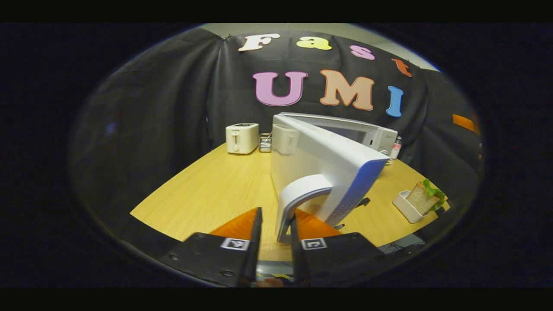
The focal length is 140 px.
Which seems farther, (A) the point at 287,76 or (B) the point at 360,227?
(A) the point at 287,76

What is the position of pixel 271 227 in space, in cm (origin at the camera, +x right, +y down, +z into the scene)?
(-0.8, 14.4, 22.6)

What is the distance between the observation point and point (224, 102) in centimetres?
72.0

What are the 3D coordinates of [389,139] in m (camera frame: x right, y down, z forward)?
(0.371, -0.072, 0.333)

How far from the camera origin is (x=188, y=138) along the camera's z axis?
67.4cm

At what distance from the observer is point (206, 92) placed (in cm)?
67.7

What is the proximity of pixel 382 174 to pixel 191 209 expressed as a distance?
26.00 inches

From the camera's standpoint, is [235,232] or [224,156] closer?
[235,232]

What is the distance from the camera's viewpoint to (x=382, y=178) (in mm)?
419

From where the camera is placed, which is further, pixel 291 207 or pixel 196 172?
pixel 196 172

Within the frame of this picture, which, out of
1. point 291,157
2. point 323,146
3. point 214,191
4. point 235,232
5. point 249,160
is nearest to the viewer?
point 235,232

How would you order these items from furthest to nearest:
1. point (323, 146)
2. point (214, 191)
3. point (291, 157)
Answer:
point (214, 191), point (291, 157), point (323, 146)

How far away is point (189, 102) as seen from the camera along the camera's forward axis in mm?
598

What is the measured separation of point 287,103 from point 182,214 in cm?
74.0

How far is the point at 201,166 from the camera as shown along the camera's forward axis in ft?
1.47

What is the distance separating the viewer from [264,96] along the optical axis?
27.70 inches

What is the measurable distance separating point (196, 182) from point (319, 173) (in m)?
0.35

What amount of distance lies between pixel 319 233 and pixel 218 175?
379 mm

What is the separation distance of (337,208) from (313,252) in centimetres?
5.3

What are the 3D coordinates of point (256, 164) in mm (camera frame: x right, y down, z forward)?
(-72, 24, 495)

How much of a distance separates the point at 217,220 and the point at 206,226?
0.03m

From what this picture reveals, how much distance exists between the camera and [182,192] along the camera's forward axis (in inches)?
11.47

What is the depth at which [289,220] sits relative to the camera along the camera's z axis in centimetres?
11.9
